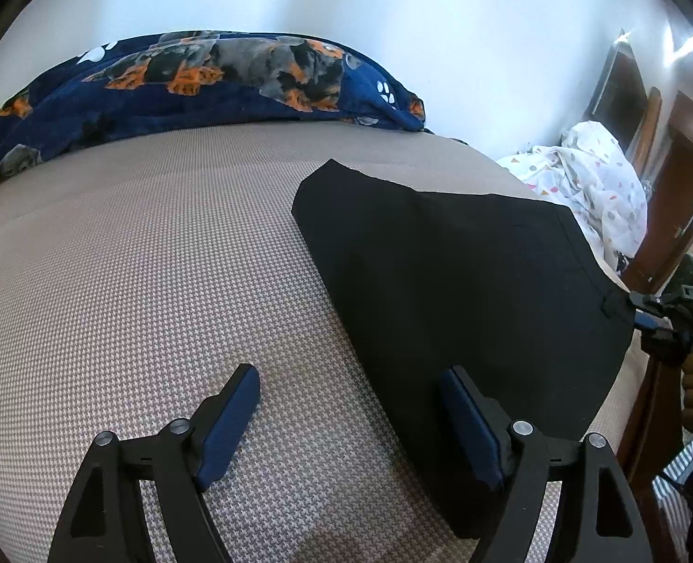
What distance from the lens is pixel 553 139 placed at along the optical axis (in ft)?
2.940

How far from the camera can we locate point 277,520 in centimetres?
7.7

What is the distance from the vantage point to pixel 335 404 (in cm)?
11.9

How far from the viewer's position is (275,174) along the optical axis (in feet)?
0.858

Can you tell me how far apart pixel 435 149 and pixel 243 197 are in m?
0.410

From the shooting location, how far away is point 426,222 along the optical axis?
20.2cm

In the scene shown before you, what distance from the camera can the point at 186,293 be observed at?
14.2cm

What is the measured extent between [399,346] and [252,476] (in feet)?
0.293

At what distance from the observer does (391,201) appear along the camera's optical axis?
209 mm

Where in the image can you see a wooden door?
(676, 209)

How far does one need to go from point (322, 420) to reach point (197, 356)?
0.212ft

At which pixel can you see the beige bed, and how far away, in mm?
(139, 279), 139 mm

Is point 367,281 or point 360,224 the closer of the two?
point 367,281

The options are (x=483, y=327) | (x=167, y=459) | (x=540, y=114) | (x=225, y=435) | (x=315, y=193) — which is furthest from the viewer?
(x=540, y=114)

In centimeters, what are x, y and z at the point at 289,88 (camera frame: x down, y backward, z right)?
(-29.4, -35.9, -8.7)

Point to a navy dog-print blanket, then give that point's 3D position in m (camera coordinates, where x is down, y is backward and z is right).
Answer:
(209, 78), at (-0.286, -0.294, -0.192)

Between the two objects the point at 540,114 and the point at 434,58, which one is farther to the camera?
the point at 540,114

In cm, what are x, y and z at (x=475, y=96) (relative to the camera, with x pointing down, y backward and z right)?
(-54.9, -65.4, 37.5)

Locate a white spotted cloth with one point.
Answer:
[596, 185]

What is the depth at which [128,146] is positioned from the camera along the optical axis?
267mm

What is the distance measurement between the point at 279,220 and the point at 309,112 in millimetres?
310
